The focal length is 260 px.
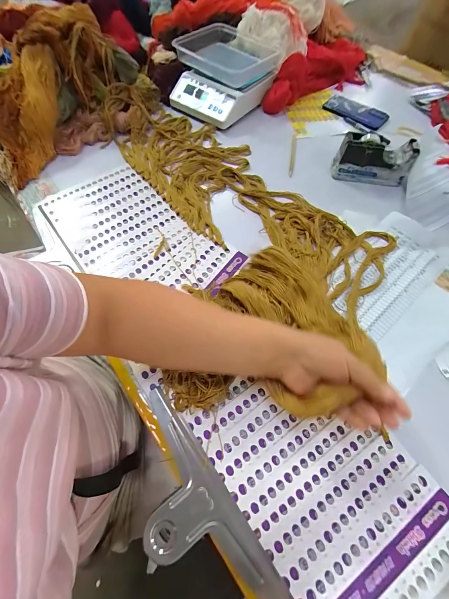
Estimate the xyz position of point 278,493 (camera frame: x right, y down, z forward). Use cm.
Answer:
(6.8, 24.3, 32.1)

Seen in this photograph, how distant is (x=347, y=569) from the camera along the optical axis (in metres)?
0.289

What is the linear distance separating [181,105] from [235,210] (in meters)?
0.338

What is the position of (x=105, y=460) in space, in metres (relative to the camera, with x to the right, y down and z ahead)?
(-0.155, 0.211, 0.334)

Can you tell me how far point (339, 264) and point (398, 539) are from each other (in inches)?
15.04

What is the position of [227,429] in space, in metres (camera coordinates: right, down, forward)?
(0.005, 0.178, 0.352)

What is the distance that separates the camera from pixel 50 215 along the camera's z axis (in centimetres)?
53.0

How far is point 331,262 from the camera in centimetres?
46.8

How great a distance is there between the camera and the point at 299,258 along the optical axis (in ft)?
1.538

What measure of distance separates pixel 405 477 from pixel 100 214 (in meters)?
0.666

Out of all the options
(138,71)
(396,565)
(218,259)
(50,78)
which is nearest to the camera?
(396,565)

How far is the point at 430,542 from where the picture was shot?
0.975 ft

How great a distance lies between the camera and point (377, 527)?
1.006 feet

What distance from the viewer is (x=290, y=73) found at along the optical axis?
0.647 m

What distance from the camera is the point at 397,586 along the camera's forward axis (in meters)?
0.283

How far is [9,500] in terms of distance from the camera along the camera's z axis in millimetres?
193

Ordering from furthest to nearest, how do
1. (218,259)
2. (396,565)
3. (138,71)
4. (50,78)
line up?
1. (138,71)
2. (50,78)
3. (218,259)
4. (396,565)

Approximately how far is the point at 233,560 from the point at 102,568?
71.1cm

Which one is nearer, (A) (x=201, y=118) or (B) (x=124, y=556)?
(A) (x=201, y=118)

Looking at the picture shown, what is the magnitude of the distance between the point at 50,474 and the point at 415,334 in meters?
0.511

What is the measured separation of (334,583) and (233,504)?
0.432 ft

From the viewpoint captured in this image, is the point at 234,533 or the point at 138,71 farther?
the point at 138,71

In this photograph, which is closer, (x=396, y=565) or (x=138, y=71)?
(x=396, y=565)
